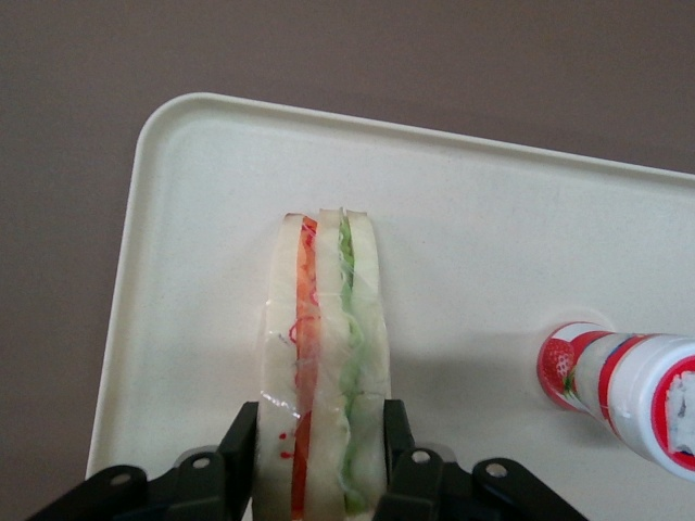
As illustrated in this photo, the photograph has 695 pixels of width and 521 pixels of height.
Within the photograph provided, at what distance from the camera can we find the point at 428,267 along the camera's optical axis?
0.235 metres

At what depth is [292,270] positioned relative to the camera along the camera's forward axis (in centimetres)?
18.5

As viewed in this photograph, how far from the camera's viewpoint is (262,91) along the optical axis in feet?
0.762

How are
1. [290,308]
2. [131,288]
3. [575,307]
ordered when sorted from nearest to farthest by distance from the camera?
[290,308] < [131,288] < [575,307]

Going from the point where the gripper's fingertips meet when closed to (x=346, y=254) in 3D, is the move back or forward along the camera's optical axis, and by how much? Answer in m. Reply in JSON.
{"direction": "forward", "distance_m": 0.032}

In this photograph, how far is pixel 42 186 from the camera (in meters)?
0.223

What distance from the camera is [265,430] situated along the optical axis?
0.134 metres

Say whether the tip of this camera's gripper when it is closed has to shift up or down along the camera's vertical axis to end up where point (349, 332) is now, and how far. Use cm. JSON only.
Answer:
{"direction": "up", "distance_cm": 2.7}

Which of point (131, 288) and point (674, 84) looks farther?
point (674, 84)

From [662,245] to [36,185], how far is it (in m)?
0.353

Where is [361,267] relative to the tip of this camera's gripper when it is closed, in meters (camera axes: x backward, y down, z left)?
(-0.028, -0.052, -0.017)

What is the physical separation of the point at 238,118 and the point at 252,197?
0.043 meters

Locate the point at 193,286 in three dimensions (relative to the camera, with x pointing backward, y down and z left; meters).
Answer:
(-0.225, 0.010, 0.084)

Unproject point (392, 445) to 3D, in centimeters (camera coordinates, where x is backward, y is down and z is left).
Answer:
(-12.4, 5.3, -1.2)

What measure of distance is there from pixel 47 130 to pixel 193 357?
14.4cm

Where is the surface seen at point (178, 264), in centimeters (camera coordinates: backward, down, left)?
(-22.5, -0.1, 9.2)

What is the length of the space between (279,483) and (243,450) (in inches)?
0.57

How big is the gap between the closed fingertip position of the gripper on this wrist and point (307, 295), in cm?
4.2

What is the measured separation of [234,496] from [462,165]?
0.196 meters

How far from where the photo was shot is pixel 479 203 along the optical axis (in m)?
0.238

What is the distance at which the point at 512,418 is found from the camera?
0.779ft

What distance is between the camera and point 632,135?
0.248 m

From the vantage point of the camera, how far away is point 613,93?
0.247 meters

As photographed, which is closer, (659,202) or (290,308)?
(290,308)

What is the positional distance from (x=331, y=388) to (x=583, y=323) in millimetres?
163

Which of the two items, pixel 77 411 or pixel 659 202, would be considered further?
pixel 659 202

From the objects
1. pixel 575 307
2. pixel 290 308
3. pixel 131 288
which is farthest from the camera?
pixel 575 307
